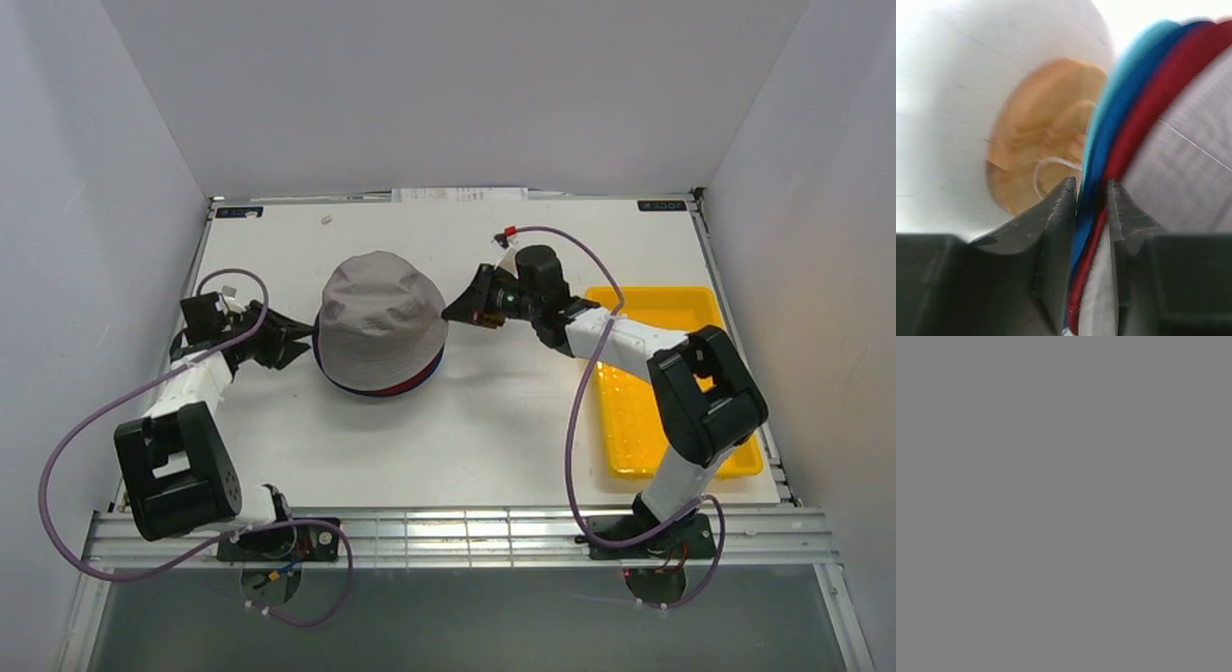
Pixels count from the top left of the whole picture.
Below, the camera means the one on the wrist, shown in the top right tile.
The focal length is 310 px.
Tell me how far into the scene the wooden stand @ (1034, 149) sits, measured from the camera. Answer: 24.3 centimetres.
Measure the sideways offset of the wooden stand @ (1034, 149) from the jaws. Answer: 4.9 centimetres to the left.
